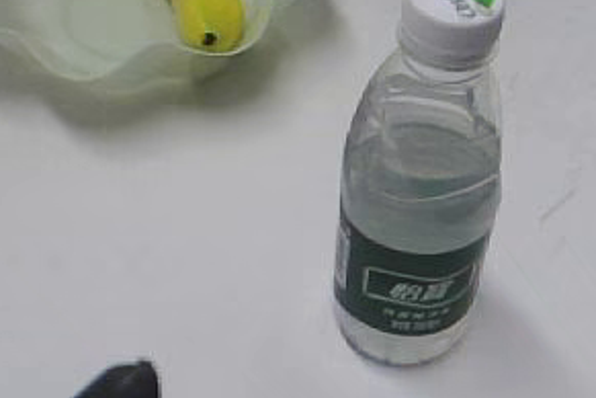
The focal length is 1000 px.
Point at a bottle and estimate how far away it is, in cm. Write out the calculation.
Position in the image: (420, 163)
Opposite edges: (343, 159), (498, 170)
Apparent size = √((498 − 343)² + (170 − 159)²) = 155 px
True size ≈ 5.4 cm
Depth = focal length × true size ÷ apparent size = 1000 × 5.4 ÷ 155 = 34.8 cm
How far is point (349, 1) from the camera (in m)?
0.57
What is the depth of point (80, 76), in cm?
46.2
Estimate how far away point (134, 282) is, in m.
0.43
